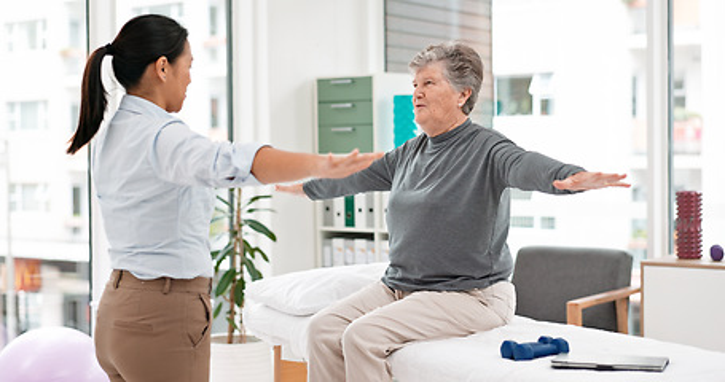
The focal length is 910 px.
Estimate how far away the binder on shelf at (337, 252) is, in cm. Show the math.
Endpoints: (337, 238), (338, 266)
True span ≈ 14.6 cm
Span in pixels = √((338 − 337)² + (266 − 238)²) = 28 px
Depth = focal length × true span ÷ span in pixels = 910 × 14.6 ÷ 28 = 474.5 cm
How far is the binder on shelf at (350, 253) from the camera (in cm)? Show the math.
Endpoints: (349, 239), (349, 264)
True span ≈ 13.4 cm
Span in pixels = 264 − 239 = 25 px
Depth = focal length × true span ÷ span in pixels = 910 × 13.4 ÷ 25 = 487.8 cm
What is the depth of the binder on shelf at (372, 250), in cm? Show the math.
Endpoints: (371, 240), (371, 263)
True span ≈ 11.5 cm
Span in pixels = 263 − 240 = 23 px
Depth = focal length × true span ÷ span in pixels = 910 × 11.5 ÷ 23 = 455.0 cm
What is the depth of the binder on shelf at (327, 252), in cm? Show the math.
Endpoints: (327, 238), (327, 266)
True span ≈ 15.0 cm
Span in pixels = 266 − 238 = 28 px
Depth = focal length × true span ÷ span in pixels = 910 × 15.0 ÷ 28 = 487.5 cm
